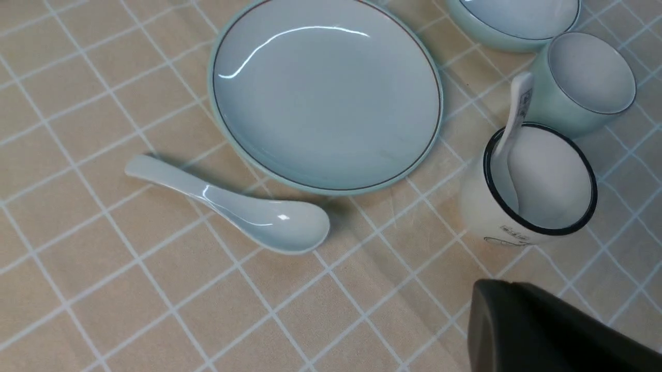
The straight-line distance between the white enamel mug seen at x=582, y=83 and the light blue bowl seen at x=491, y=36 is 87 millimetres.
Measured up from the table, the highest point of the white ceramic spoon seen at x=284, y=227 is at 24 millimetres.
